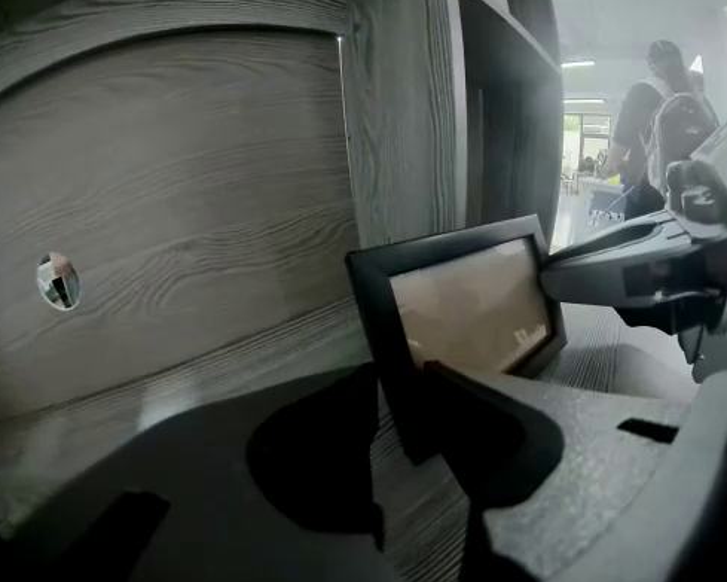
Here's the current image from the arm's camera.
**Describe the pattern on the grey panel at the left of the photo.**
It has a wavy wood-grain pattern.

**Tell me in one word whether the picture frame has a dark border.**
Yes

**What's the distance from my viewpoint to the point at (464, 173) in m? Answer in JSON.**
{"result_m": 0.114}

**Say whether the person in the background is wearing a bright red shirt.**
No, the person's shirt looks dark.

